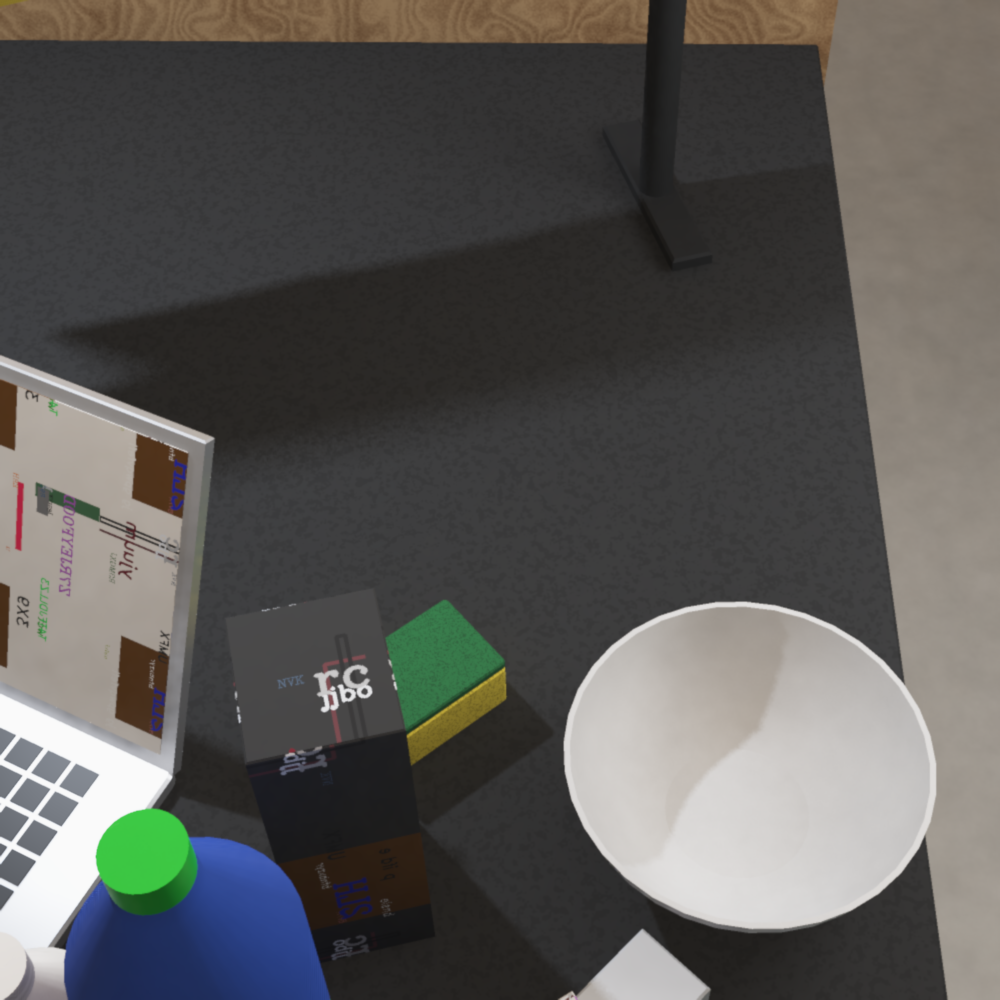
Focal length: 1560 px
Operator: What's the as-the-crow-flies distance from the bowl located at (749,766) to the box located at (333,769)? Roughly is fine. Tell me briefly.
Robot: Close to 294 mm.
Operator: which is deeper the box located at (333,769) or the bowl located at (749,766)
Tell me briefly.
Robot: Probably the bowl.
Operator: Check whether the spot at pixel (93,671) lies at a greater depth than the spot at pixel (375,705). (Y/N)
Robot: Y.
